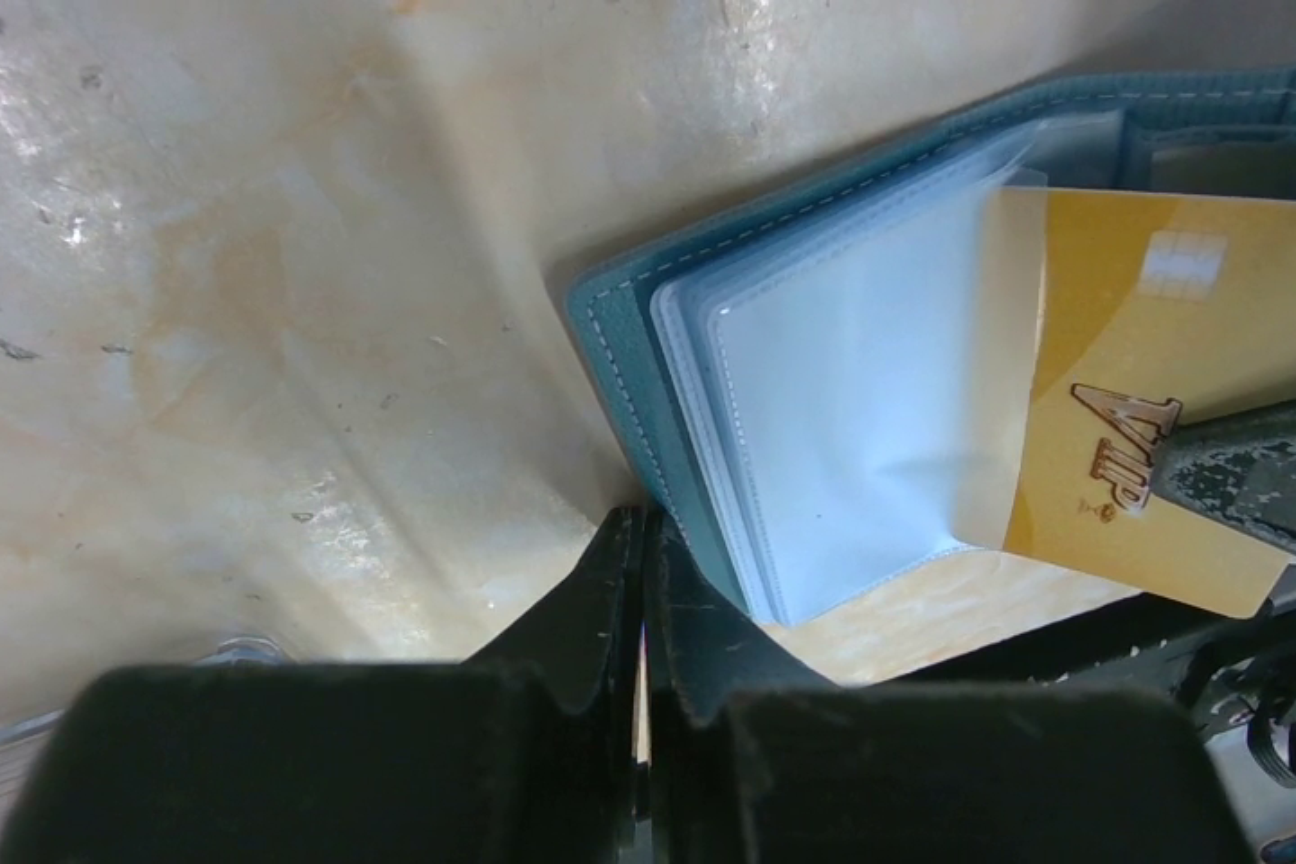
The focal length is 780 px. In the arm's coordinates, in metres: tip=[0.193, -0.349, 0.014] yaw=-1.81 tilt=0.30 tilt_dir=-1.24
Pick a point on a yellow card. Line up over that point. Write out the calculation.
Yellow card: pixel (1217, 296)
Where the gripper would land: (635, 523)
Gap right in the image ≈ 0.076 m
Gap up in the image ≈ 0.057 m
Image right, in the arm's axes = (cos(yaw), sin(yaw)) = (cos(-1.81), sin(-1.81)) = (-0.237, -0.972)
Image up, in the arm's axes = (-sin(yaw), cos(yaw)) = (0.972, -0.237)
Move = gap right × image right + gap up × image up = 0.076 × (-0.237, -0.972) + 0.057 × (0.972, -0.237) = (0.037, -0.087) m
Goal = tip + move = (0.193, -0.349) + (0.037, -0.087) = (0.230, -0.436) m
Length of the move = √(0.037² + (-0.087)²) = 0.095 m
Lined up to begin with (within 0.02 m)? 0.095 ≥ 0.02, so no
